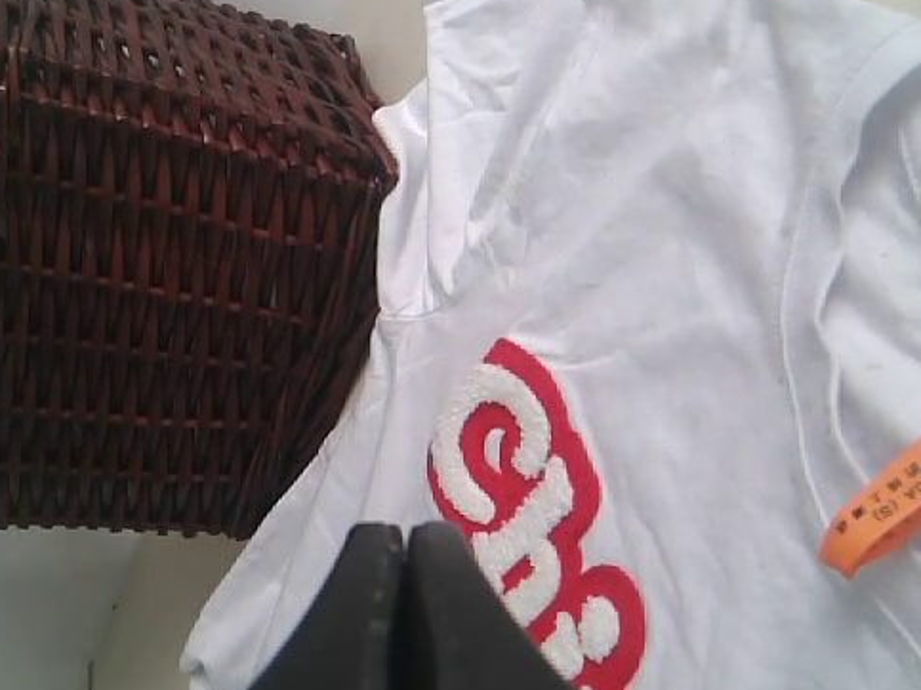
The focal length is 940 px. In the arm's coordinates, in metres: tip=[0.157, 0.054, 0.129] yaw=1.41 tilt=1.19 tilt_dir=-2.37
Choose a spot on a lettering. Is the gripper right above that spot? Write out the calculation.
Lettering: pixel (527, 511)
Spot straight below the gripper: right of the image
Error right in the image ≈ -0.184 m
Error up in the image ≈ 0.024 m
Image right, in the arm's axes = (cos(yaw), sin(yaw)) = (cos(1.41), sin(1.41)) = (0.160, 0.987)
Image up, in the arm's axes = (-sin(yaw), cos(yaw)) = (-0.987, 0.160)
Move = error right · image right + error up · image up = -0.184 · (0.160, 0.987) + 0.024 · (-0.987, 0.160) = (-0.053, -0.178) m
Target = tip + move = (0.157, 0.054) + (-0.053, -0.178) = (0.104, -0.124) m
Length of the move = √((-0.053)² + (-0.178)²) = 0.186 m
Lined up (within 0.02 m)? 0.186 ≥ 0.02, so no
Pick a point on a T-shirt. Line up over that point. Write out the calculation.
T-shirt: pixel (689, 235)
Spot straight below the gripper: right of the image
Error right in the image ≈ -0.098 m
Error up in the image ≈ 0.107 m
Image right, in the arm's axes = (cos(yaw), sin(yaw)) = (cos(1.41), sin(1.41)) = (0.160, 0.987)
Image up, in the arm's axes = (-sin(yaw), cos(yaw)) = (-0.987, 0.160)
Move = error right · image right + error up · image up = -0.098 · (0.160, 0.987) + 0.107 · (-0.987, 0.160) = (-0.121, -0.080) m
Target = tip + move = (0.157, 0.054) + (-0.121, -0.080) = (0.036, -0.026) m
Length of the move = √((-0.121)² + (-0.080)²) = 0.145 m
Lined up already (within 0.02 m)? 0.145 ≥ 0.02, so no
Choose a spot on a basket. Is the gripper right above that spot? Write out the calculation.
Basket: pixel (42, 235)
Spot straight below the gripper: right of the image
Error right in the image ≈ -0.333 m
Error up in the image ≈ 0.150 m
Image right, in the arm's axes = (cos(yaw), sin(yaw)) = (cos(1.41), sin(1.41)) = (0.160, 0.987)
Image up, in the arm's axes = (-sin(yaw), cos(yaw)) = (-0.987, 0.160)
Move = error right · image right + error up · image up = -0.333 · (0.160, 0.987) + 0.150 · (-0.987, 0.160) = (-0.201, -0.305) m
Target = tip + move = (0.157, 0.054) + (-0.201, -0.305) = (-0.044, -0.251) m
Length of the move = √((-0.201)² + (-0.305)²) = 0.365 m
Lined up (within 0.02 m)? 0.365 ≥ 0.02, so no
